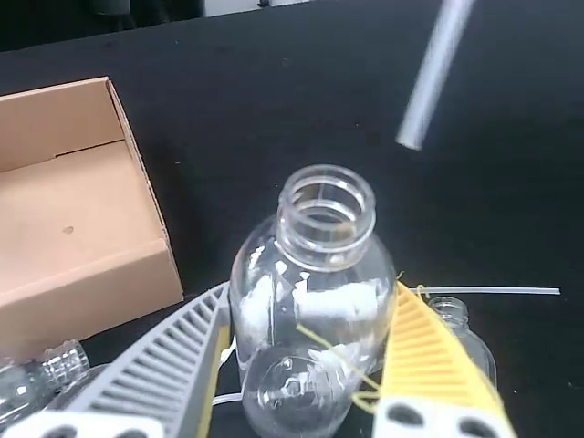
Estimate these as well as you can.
Depth to the spot at pixel (250, 318), please. (Unit: inches) A rough figure will do.
Answer: 4
Is it the case that the spot at pixel (193, 215) lies farther from the camera than the spot at pixel (189, 53)?
Answer: No.
distance the spot at pixel (532, 297) and the spot at pixel (133, 374)
(Unit: inches) A rough figure will do.
Answer: 10
